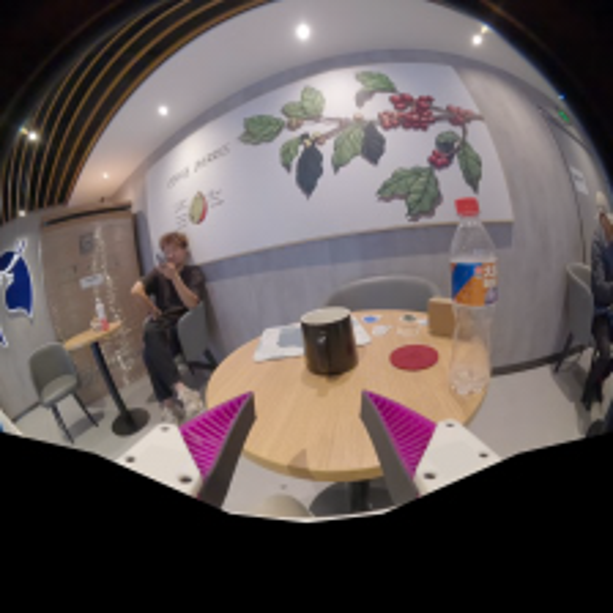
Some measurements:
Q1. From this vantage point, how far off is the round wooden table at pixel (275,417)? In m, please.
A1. About 0.318 meters from the camera.

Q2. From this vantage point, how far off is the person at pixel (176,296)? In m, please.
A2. About 1.791 meters from the camera.

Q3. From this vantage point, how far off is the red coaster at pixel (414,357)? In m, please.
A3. About 0.402 meters from the camera.

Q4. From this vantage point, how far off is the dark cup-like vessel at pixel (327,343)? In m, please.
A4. About 0.393 meters from the camera.

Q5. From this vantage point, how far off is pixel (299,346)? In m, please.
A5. About 0.552 meters from the camera.

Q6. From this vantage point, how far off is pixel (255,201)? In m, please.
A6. About 1.483 meters from the camera.

